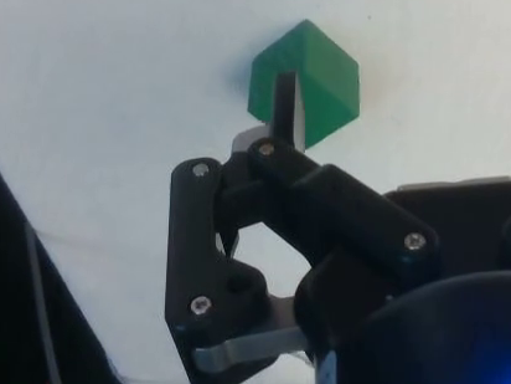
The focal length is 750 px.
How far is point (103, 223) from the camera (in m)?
0.620
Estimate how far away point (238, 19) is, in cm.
47.0
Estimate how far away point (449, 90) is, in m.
0.515
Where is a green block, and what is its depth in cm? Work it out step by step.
Position in the image: (326, 70)
Edges: (263, 51), (345, 125)
Apparent span = sqrt((345 - 263)^2 + (125 - 51)^2) = 110 px
True span ≈ 7.0 cm
Distance = focal length * true span / apparent span = 750 * 7.0 / 110 = 47.7 cm
